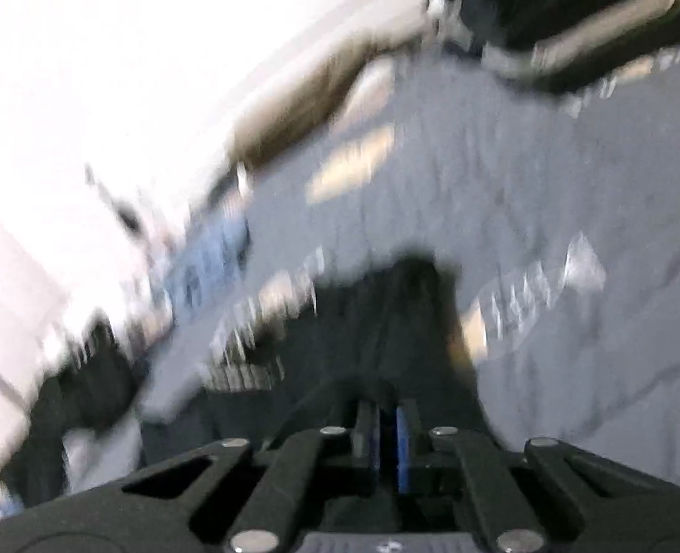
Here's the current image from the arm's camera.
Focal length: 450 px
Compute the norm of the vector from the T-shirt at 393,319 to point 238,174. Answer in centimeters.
about 141.6 cm

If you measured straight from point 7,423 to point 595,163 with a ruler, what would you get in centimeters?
about 254.2 cm

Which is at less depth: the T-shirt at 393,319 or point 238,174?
the T-shirt at 393,319

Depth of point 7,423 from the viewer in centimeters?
about 175.8 cm

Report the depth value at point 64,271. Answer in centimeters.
about 235.5 cm

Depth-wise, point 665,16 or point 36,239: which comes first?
point 665,16

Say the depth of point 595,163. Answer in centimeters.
about 34.5 cm

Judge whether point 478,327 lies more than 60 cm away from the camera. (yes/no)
no

